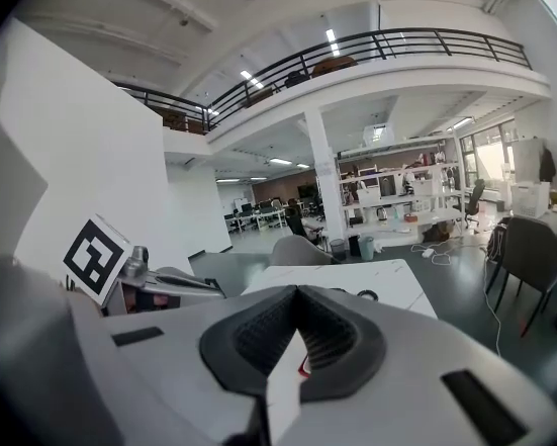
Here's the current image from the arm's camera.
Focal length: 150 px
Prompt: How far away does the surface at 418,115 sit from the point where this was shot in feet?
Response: 7.4 feet

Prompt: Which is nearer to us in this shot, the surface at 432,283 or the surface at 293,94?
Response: The surface at 432,283

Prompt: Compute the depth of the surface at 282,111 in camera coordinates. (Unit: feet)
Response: 7.1 feet

